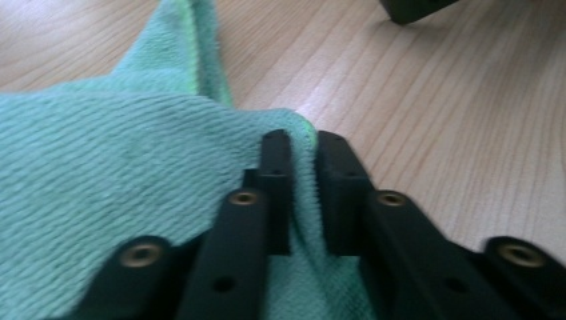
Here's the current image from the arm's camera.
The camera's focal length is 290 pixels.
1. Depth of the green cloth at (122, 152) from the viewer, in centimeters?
9.7cm
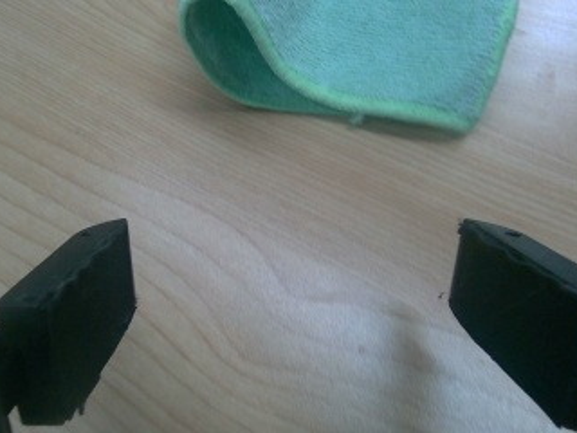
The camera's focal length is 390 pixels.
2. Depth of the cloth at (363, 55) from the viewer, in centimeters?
16.3cm
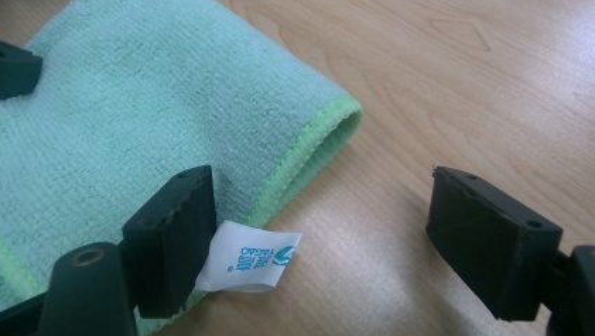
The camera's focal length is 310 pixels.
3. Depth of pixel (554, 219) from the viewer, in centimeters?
10.5cm
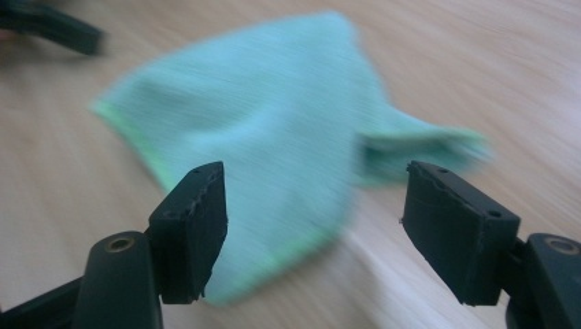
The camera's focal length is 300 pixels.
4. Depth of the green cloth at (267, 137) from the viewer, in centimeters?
17.1cm
